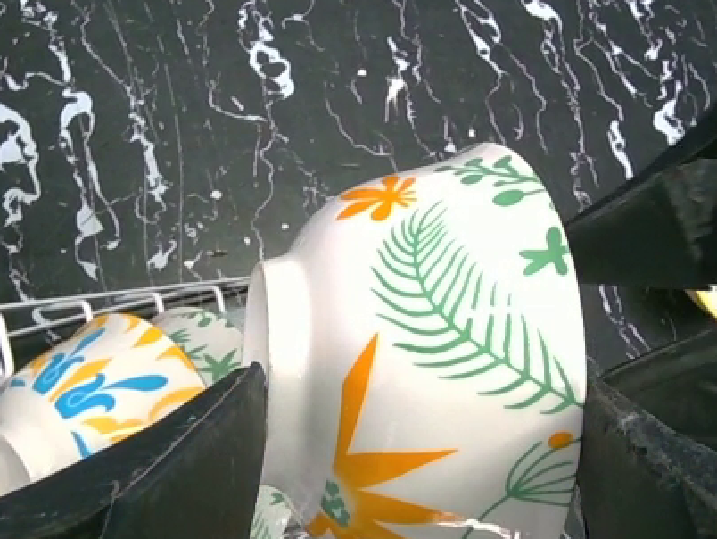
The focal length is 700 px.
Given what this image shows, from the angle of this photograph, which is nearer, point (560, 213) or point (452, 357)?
point (452, 357)

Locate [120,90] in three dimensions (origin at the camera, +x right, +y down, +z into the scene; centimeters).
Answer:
(-15.2, -11.5, 47.1)

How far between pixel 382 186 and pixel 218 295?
307 millimetres

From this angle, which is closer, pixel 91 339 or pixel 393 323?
pixel 393 323

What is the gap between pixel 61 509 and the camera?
0.251 ft

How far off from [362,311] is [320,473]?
0.118ft

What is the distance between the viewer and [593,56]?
546 mm

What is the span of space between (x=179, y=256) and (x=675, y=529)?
0.41 meters

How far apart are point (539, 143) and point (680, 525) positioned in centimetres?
47.3

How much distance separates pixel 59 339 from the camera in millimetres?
441

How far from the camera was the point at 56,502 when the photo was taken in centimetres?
8.0

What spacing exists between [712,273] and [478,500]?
16.3 cm

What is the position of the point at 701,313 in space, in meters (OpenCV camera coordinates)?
(0.274, 0.035, 0.532)

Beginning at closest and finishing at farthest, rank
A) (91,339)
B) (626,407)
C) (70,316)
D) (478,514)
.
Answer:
(626,407) < (478,514) < (91,339) < (70,316)

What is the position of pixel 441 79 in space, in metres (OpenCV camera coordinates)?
(0.062, -0.140, 0.517)

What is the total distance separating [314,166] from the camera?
1.602ft

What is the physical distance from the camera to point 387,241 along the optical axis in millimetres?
147

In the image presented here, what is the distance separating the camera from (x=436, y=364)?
0.434 ft

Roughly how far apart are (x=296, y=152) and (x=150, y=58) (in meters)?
0.11

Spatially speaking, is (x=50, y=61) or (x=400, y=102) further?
(x=400, y=102)

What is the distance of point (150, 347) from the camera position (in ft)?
0.89

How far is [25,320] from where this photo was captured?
43.9 centimetres

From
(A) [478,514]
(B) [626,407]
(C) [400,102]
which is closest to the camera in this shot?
(B) [626,407]
